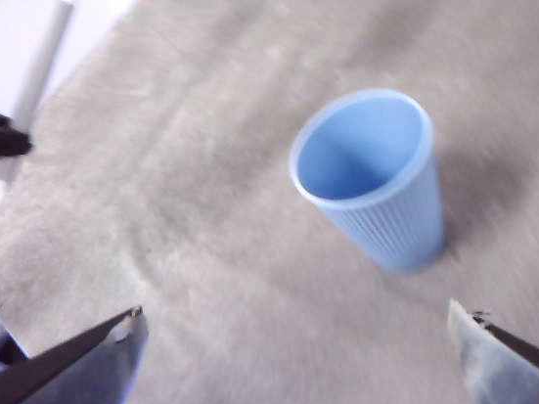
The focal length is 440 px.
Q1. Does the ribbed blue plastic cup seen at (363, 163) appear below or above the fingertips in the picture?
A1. Above

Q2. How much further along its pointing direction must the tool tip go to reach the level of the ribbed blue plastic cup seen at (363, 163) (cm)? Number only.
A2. 18.9

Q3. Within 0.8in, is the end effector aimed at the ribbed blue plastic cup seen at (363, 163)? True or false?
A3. False

